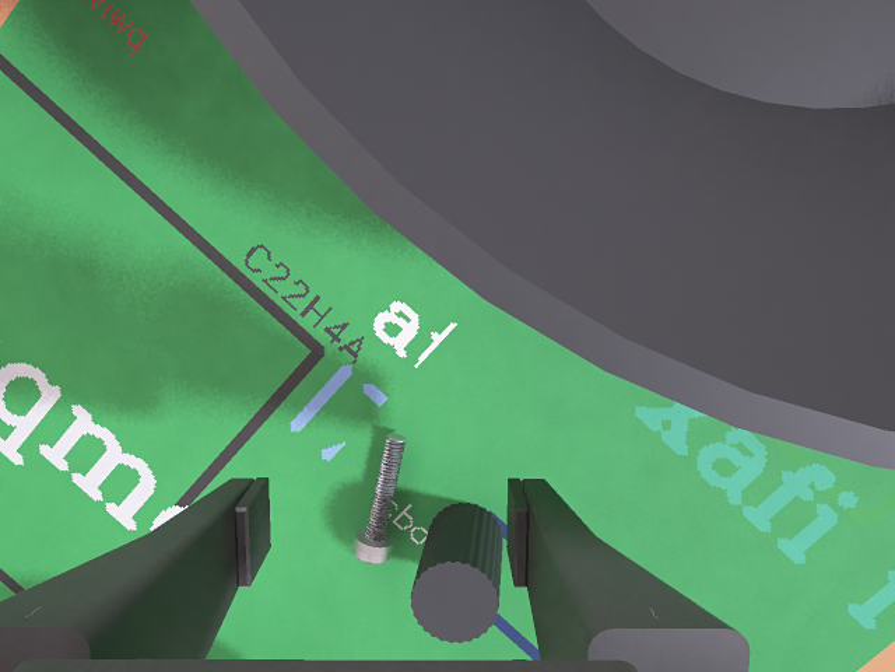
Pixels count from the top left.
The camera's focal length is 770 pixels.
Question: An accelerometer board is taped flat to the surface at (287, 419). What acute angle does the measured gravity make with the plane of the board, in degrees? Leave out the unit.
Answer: 90

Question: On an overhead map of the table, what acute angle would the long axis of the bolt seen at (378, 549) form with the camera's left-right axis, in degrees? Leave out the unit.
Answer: 77

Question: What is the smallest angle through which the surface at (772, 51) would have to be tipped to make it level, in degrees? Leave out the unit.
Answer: 0

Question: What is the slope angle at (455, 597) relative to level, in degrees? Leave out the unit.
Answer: 0

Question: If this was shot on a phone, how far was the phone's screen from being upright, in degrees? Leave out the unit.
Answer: 78

